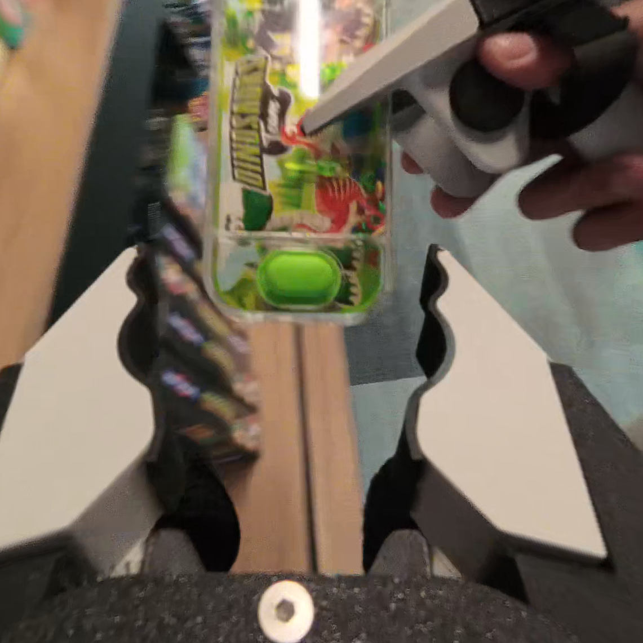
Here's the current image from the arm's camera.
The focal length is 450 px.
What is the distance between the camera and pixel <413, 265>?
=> 1.552 m
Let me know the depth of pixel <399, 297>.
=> 1.514 m
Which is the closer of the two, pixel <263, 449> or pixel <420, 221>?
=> pixel <263, 449>
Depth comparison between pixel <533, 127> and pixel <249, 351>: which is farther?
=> pixel <249, 351>
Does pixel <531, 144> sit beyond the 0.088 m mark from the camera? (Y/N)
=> Y
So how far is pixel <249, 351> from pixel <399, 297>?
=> 0.841 m
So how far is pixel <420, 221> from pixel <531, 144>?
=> 1.498 m
